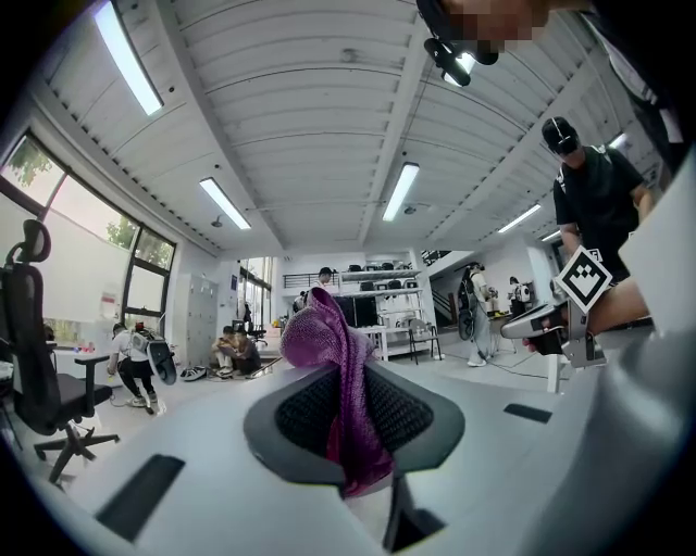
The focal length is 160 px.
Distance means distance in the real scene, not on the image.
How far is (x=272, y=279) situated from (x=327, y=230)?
2.479m

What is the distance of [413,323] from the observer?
9.798 ft

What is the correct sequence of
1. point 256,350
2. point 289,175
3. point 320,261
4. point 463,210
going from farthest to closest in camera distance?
point 320,261 > point 463,210 > point 256,350 > point 289,175

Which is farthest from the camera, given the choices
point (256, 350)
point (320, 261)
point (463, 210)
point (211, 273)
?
point (320, 261)

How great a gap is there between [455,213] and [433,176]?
1315 millimetres

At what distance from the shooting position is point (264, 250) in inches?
150.70

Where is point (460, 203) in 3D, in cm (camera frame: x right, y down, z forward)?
(229.9, -155.2, 280.5)

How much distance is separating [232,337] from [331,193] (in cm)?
306.5

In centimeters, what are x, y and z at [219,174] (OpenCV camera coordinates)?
(-179.6, -147.0, 171.1)

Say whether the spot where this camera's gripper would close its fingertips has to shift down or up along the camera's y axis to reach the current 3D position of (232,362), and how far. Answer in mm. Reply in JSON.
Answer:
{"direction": "down", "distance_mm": 1408}

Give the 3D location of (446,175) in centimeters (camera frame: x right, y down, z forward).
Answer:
(157.7, -167.1, 214.7)

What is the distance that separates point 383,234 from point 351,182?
1.859 metres

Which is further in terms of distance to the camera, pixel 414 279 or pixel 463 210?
pixel 414 279

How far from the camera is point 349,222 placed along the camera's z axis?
3400 mm

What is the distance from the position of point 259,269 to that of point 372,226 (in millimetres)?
3515

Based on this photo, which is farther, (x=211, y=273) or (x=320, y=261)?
(x=320, y=261)

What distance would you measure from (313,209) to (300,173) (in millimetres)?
851

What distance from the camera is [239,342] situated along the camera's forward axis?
7.786 feet

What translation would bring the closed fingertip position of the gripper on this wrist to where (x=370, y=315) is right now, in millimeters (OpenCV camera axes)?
(350, 530, 2478)

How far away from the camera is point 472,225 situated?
3.544m

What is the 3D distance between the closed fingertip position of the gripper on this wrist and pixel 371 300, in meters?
2.598

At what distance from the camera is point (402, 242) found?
13.929 ft

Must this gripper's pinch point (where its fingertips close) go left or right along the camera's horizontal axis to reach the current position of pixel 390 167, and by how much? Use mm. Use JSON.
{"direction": "right", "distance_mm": 608}

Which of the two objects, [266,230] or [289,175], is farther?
[266,230]

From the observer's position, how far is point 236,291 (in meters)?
4.256

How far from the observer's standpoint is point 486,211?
2942 millimetres

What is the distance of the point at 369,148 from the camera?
1.751 metres
